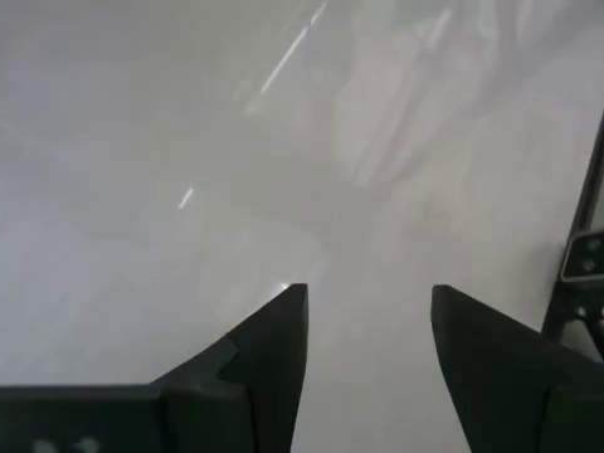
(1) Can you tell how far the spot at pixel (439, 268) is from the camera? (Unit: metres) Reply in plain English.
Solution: Looking through the camera, the spot at pixel (439, 268) is about 0.292 metres away.
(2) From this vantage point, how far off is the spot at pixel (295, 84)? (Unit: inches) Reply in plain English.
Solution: From the lens, the spot at pixel (295, 84) is about 12.0 inches away.
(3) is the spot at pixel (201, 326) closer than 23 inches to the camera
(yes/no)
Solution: yes
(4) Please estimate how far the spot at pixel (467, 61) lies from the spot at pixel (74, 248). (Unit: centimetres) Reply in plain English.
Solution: A string stretched from the spot at pixel (467, 61) to the spot at pixel (74, 248) would measure 33.6 centimetres.
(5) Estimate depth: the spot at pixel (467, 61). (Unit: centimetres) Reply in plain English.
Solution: Relative to the camera, the spot at pixel (467, 61) sits at a depth of 34.8 centimetres.
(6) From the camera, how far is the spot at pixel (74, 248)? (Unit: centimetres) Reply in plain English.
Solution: From where the picture was taken, the spot at pixel (74, 248) is about 25.2 centimetres away.
